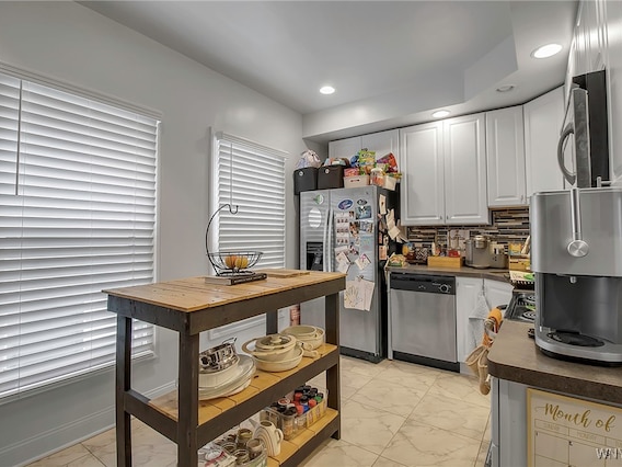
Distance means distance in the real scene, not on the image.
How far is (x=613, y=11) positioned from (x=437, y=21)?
142 cm

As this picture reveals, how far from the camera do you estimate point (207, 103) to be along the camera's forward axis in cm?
286

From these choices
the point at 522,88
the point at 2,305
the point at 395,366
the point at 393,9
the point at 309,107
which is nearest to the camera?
the point at 2,305

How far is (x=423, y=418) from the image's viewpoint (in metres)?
2.25

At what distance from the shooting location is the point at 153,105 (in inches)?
96.8

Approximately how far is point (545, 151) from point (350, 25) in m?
1.96

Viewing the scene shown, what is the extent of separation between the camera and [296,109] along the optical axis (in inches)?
151

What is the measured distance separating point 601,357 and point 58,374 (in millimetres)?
2592

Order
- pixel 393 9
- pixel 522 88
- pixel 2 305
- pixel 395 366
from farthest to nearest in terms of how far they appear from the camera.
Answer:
1. pixel 395 366
2. pixel 522 88
3. pixel 393 9
4. pixel 2 305

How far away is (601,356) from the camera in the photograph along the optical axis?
837 mm

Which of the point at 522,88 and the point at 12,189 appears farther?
the point at 522,88

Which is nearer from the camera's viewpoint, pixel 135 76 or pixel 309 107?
pixel 135 76

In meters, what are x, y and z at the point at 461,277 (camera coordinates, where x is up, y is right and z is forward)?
(-0.41, 1.38, 2.91)

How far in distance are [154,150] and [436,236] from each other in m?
2.97

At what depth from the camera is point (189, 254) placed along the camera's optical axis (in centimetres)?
271

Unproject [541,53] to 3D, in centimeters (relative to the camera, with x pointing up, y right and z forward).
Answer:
(122, 157, 217)

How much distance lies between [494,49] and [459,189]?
123cm

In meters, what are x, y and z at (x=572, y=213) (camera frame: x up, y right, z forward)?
(0.05, 0.70, 0.86)

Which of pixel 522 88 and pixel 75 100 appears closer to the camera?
pixel 75 100

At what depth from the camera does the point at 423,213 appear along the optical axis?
3.44 metres

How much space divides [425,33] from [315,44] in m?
0.83

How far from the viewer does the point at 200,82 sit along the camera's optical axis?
2.81 meters

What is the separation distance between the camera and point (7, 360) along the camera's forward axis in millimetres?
1745
